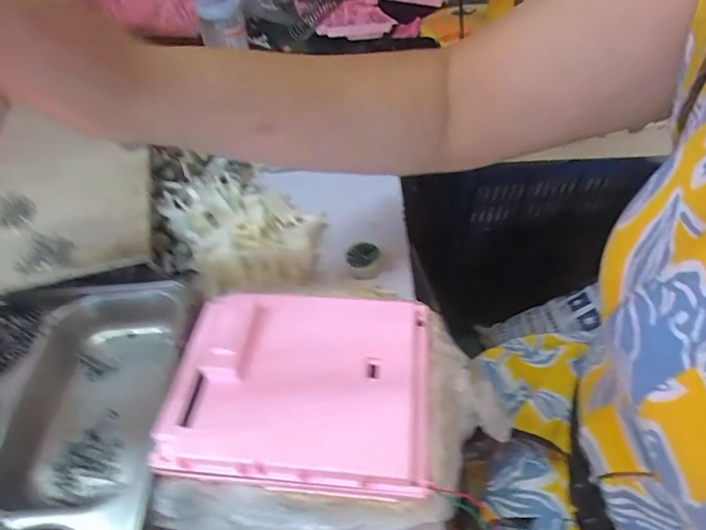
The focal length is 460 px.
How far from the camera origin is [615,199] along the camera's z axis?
3.446 feet

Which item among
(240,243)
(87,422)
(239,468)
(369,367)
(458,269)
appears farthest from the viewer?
(458,269)

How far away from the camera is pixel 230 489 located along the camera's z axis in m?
0.273

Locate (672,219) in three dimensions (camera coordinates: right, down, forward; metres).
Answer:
(0.147, -0.021, 0.211)

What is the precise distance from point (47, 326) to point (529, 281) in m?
1.050

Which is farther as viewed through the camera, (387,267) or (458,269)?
(458,269)

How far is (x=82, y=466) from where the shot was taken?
0.309 meters

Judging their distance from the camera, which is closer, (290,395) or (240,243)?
(290,395)

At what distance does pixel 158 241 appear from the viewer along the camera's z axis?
17.02 inches

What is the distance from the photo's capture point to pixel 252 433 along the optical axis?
0.268m

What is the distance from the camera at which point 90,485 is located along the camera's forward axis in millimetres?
301

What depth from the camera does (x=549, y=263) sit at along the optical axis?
1.137 meters

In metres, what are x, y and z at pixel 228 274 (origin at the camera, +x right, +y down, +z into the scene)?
(-0.108, 0.008, 0.401)

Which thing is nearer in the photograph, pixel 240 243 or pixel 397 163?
pixel 397 163

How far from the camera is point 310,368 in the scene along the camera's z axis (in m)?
0.294

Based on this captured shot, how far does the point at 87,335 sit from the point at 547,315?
2.734 feet

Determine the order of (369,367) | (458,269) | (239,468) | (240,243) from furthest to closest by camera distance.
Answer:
(458,269) > (240,243) > (369,367) > (239,468)

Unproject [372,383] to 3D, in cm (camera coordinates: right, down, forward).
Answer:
(1.3, 7.5, 29.0)

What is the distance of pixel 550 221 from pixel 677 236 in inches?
36.99

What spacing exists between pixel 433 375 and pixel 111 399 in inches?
9.42

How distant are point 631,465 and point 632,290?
11.2 cm

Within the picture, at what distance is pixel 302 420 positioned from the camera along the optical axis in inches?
10.81

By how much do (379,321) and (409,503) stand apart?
0.383 ft
